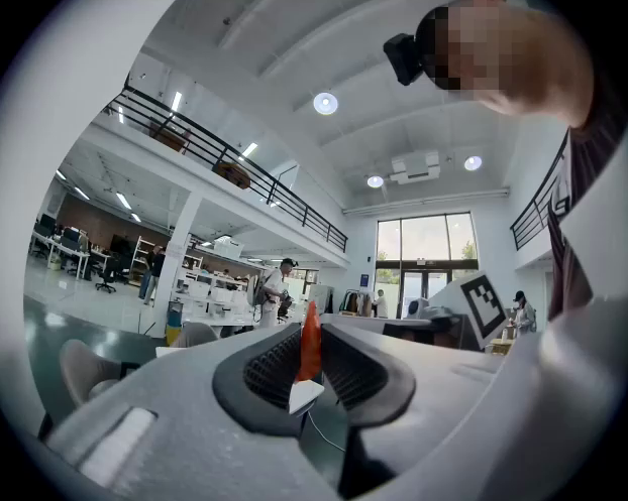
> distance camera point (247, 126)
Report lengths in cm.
~368.2 cm
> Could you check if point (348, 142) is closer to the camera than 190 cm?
no
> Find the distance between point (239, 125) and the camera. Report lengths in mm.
~3620 mm
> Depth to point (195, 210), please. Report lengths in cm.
~201.9 cm
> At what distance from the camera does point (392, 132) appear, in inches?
~136.5 in
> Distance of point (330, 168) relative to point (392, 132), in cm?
~240.1 cm
